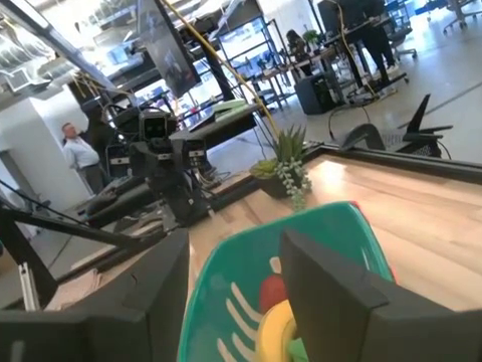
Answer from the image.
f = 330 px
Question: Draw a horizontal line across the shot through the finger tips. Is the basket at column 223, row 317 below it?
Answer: Yes.

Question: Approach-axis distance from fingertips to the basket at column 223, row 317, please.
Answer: Still 15.5 cm.

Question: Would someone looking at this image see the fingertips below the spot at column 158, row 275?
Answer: No.

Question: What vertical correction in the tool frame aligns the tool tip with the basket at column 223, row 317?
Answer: Approximately 17.8 cm down.

